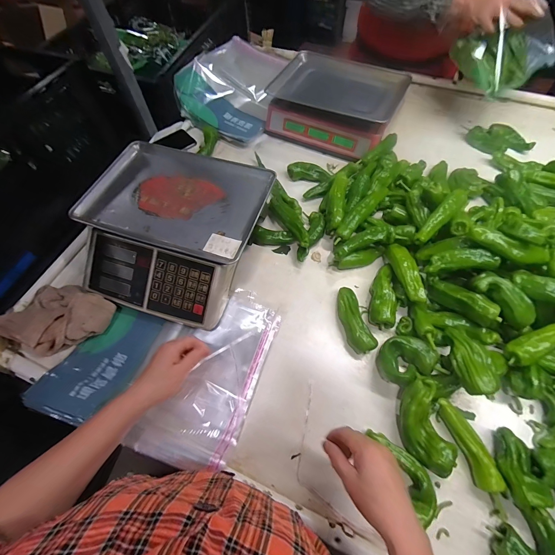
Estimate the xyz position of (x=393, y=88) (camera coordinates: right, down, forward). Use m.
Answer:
(0.296, -0.482, 0.715)

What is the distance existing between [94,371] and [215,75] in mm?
864

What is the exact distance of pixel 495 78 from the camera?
24.14 inches

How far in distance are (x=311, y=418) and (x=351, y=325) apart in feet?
0.557

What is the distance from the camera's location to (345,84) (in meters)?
0.742

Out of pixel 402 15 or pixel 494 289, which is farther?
pixel 402 15

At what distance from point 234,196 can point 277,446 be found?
44.6cm

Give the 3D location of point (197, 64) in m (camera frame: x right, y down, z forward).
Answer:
(-0.236, -0.631, 0.832)

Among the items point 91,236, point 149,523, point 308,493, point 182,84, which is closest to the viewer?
point 149,523

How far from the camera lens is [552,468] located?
39.0 centimetres

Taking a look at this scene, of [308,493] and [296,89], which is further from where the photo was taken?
[296,89]

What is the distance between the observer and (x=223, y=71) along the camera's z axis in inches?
34.09

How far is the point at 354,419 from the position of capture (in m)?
0.463

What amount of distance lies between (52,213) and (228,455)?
706mm

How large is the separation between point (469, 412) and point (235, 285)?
1.526ft

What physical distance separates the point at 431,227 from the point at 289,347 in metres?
0.343

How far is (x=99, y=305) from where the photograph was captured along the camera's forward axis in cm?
52.2

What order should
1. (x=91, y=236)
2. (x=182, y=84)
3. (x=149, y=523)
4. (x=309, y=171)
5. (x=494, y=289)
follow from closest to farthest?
(x=149, y=523), (x=494, y=289), (x=91, y=236), (x=309, y=171), (x=182, y=84)

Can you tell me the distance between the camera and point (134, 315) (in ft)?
1.893

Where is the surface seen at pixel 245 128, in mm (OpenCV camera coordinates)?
(-92, -421, 794)

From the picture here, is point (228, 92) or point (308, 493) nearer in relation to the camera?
point (308, 493)

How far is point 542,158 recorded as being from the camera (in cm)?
74.8

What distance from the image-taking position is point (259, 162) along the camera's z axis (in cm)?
74.4
